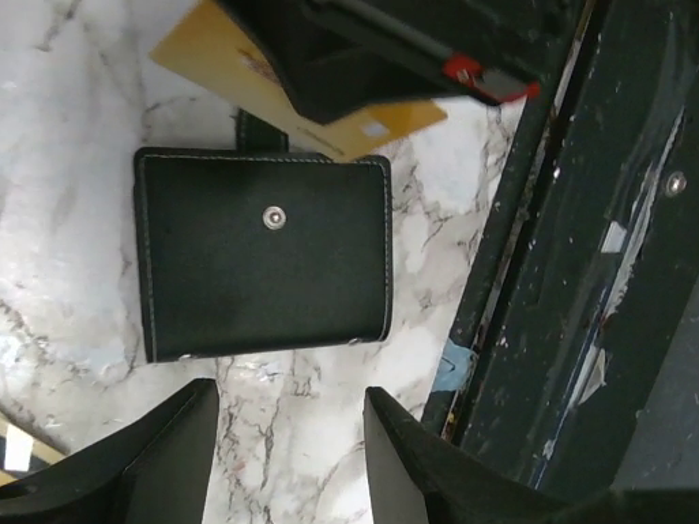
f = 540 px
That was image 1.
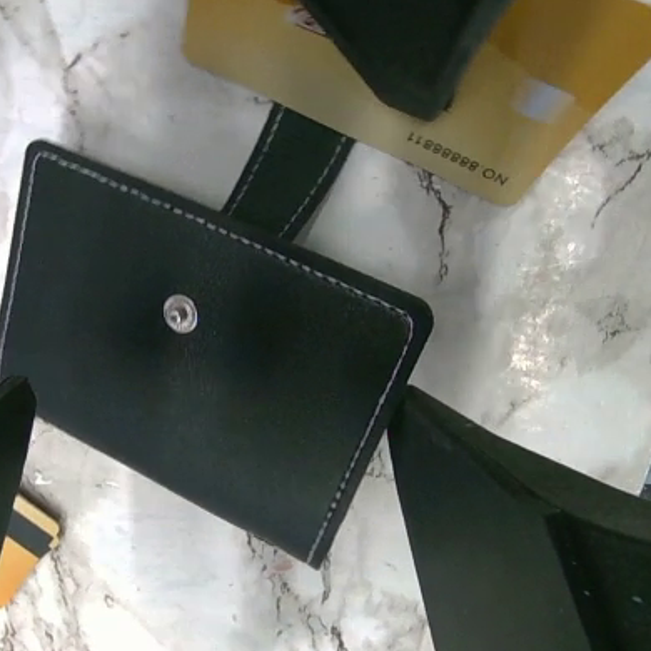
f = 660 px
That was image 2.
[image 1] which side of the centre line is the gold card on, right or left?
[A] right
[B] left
B
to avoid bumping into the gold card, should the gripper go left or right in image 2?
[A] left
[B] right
A
